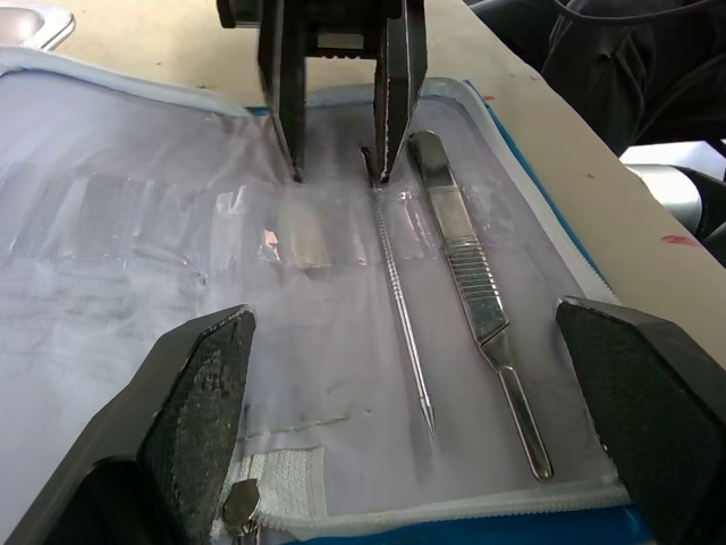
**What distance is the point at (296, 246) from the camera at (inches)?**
Approximately 5 in.

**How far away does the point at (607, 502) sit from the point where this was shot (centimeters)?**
Approximately 8 cm.

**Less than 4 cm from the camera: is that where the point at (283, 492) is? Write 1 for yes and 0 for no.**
0

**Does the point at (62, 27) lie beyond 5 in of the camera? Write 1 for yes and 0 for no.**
1

